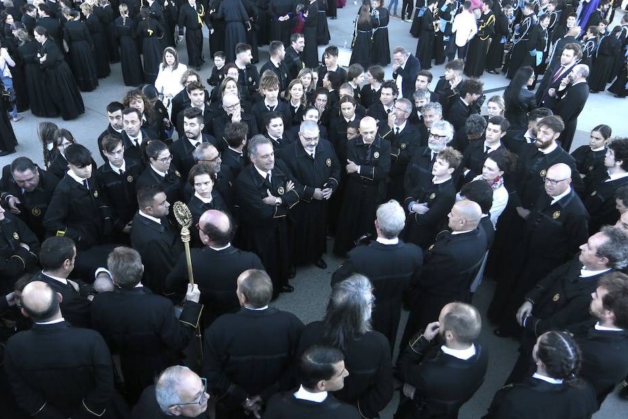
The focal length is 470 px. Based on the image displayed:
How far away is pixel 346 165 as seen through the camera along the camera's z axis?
5.75 meters

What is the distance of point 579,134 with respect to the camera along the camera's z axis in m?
9.50

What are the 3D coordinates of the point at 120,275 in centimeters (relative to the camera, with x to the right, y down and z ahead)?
(-121, 41, 290)

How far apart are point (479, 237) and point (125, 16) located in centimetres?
948

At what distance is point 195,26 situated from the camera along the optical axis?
38.2 feet

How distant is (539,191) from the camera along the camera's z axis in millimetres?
4880

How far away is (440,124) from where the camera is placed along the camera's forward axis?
4.77 meters

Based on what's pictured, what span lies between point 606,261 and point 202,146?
344 cm

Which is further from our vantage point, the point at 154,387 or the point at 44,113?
the point at 44,113

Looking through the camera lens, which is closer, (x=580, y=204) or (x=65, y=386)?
(x=65, y=386)

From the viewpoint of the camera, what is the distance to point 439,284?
3783 millimetres

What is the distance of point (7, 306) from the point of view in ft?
11.2

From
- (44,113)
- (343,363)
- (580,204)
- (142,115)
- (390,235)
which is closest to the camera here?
(343,363)

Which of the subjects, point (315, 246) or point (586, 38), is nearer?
point (315, 246)

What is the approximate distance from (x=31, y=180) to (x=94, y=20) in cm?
754

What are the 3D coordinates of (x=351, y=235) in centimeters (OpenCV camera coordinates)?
(45, 32, 577)

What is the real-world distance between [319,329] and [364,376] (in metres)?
0.40

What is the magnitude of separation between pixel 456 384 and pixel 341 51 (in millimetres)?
7097

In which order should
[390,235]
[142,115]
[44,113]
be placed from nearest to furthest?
[390,235]
[142,115]
[44,113]

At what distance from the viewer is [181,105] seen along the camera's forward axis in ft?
20.9

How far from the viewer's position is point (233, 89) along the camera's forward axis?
230 inches

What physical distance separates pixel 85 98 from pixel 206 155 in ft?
24.4

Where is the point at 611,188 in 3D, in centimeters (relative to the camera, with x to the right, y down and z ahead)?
(286, -20, 466)
